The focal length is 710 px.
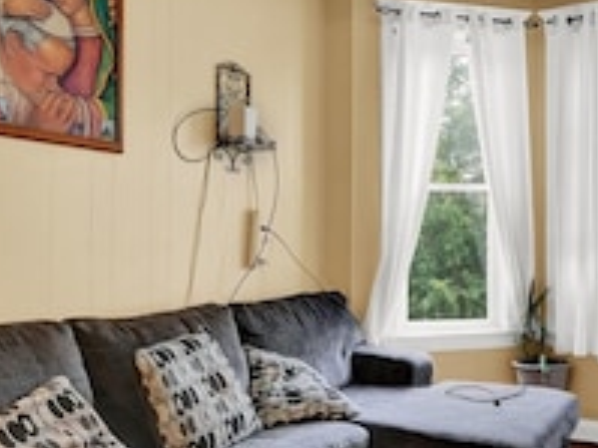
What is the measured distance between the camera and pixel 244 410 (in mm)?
2809

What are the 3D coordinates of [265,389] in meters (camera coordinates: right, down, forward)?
(-0.11, 0.70, 3.04)

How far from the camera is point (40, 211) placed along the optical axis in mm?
2811

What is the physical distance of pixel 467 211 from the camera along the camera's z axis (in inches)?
172

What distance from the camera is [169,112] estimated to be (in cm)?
333

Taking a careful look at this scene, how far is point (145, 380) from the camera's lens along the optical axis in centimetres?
265

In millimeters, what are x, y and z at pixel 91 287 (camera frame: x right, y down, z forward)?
(-794, 259, 2989)

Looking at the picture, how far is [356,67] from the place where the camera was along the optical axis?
416 cm

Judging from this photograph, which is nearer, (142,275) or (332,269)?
(142,275)

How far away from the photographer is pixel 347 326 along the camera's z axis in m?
3.81

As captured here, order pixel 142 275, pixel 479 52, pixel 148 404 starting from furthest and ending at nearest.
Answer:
1. pixel 479 52
2. pixel 142 275
3. pixel 148 404

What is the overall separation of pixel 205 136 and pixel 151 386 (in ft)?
4.39

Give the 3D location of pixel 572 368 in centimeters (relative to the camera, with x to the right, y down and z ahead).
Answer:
(168, 88, 409)

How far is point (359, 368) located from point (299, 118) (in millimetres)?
1452

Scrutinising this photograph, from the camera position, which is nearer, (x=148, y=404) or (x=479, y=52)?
(x=148, y=404)

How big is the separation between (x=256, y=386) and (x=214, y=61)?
158 centimetres

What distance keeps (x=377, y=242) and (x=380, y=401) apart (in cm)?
115

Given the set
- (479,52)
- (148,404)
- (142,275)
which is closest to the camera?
(148,404)

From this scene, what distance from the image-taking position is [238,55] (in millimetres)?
3711

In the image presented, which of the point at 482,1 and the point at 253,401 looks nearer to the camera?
the point at 253,401

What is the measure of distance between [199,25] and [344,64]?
3.35ft

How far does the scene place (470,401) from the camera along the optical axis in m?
3.12

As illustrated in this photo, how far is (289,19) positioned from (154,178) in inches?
54.0
